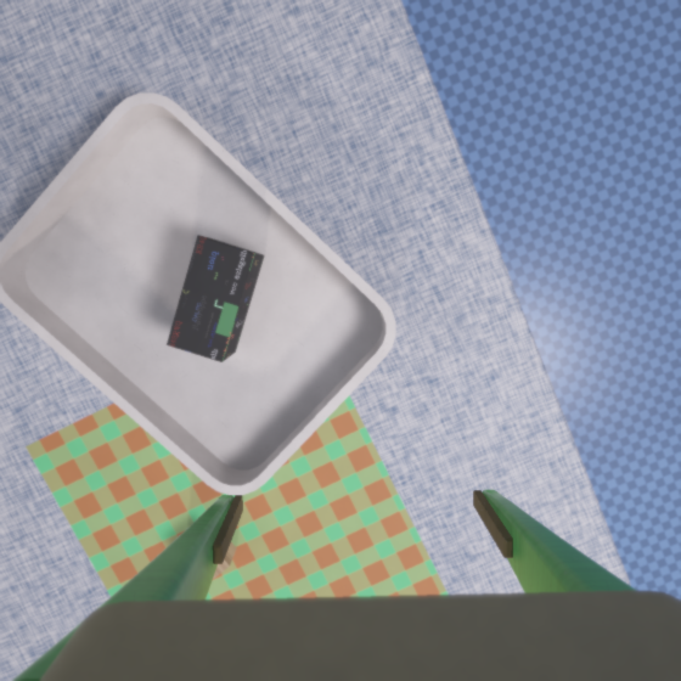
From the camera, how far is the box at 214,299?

351 millimetres

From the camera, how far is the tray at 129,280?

398 millimetres

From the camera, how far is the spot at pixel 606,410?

1094 millimetres

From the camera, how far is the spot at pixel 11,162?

392 millimetres

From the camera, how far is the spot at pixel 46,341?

372 millimetres

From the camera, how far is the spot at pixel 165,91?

386 millimetres

